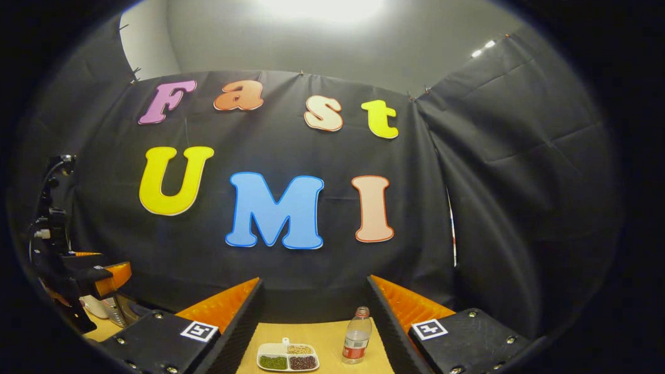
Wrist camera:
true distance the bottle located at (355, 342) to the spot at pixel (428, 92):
133.6 centimetres.
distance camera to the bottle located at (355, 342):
30.9 centimetres.
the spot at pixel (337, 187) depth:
71.8 centimetres.
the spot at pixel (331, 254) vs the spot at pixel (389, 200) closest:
The spot at pixel (331, 254).
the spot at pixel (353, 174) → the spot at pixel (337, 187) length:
9.1 centimetres.
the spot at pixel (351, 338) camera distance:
31.6 centimetres.
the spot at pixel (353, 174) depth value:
75.9 centimetres.
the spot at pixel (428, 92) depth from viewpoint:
98.1 centimetres.
